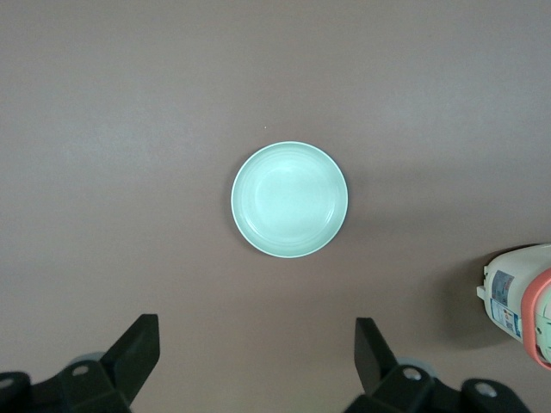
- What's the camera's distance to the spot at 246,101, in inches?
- 20.6 inches
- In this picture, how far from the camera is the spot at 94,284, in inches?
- 22.4 inches
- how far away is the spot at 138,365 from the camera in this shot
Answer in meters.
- 0.121 meters
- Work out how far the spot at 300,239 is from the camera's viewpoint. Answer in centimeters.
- 55.3 centimeters
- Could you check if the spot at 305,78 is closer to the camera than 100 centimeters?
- yes
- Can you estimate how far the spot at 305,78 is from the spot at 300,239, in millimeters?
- 255 millimeters
